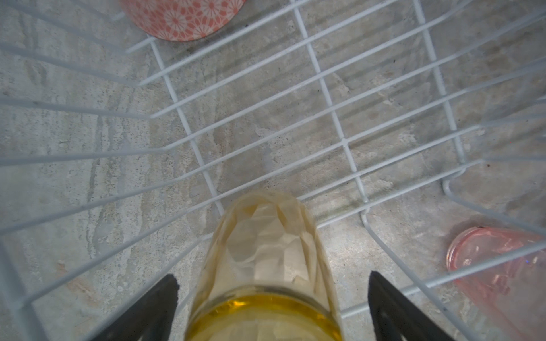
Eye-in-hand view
Up or down, and how much, to bring the fingers in line with the pink-red patterned bowl at [175, 20] in the wrist camera picture, in metres? No need to be exact. 0.12 up
what's the side-to-side gap from the fingers to the pink-red patterned bowl at [175, 20]
Measure in metres. No need to be exact. 0.06 to the left
How far into the scene is the pink-red patterned bowl at [175, 20], counting from the camera, in metres? No need to be exact. Digits only. 0.13
